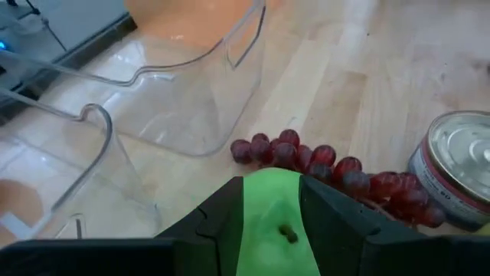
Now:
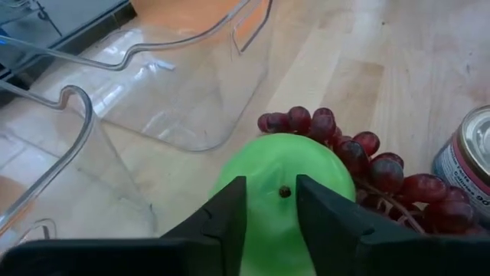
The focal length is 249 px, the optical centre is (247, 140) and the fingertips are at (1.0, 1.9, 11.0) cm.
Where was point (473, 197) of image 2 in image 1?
[437, 192]
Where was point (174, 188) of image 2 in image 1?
[176, 189]
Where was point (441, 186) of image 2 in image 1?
[399, 182]
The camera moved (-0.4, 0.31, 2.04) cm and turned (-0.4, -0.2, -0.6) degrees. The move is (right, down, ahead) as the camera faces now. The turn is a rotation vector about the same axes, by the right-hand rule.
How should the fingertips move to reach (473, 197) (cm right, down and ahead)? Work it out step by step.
Match in image 1: (437, 192)
Lens distortion: small
Without the rotation = (437, 192) rotated by (0.4, 0.2, 0.6) degrees = (438, 192)
Parallax in x = 438 − 473 = -35 px
Pixels from centre = 438 − 247 = 191 px
Depth = (focal length × move right − pixels from centre × move ahead) ÷ parallax = (249 × (-0.4) − 191 × 2.04) ÷ (-35) = (-99.6 − 389.64) ÷ (-35) = -489.24 ÷ (-35) = 14.0 cm
Right of the camera ≈ 12.9 cm
Down from the camera ≈ 3.2 cm
Offset = (right, down, depth) − fingertips = (12.9, 3.2, 14.0) − (1.0, 1.9, 11.0) = (11.9, 1.3, 3.0) cm
Between the fingers? no
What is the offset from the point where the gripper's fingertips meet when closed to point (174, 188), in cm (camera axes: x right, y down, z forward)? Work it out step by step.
Match in image 1: (176, 189)
Lens distortion: small
Without the rotation = (176, 189) rotated by (0.4, 0.2, 0.6) degrees = (177, 186)
Parallax in x = 177 − 174 = 3 px, too small to triangulate
Depth ≈ 18.5 cm
Right of the camera = (x − centre x) × depth ÷ focal length = (174 − 247) × 18.5 ÷ 249 = -5.4 cm
Down from the camera = (y − centre y) × depth ÷ focal length = (188 − 140) × 18.5 ÷ 249 = 3.6 cm
Offset = (right, down, depth) − fingertips = (-5.4, 3.6, 18.5) − (1.0, 1.9, 11.0) = (-6.4, 1.7, 7.5) cm
Between the fingers? no
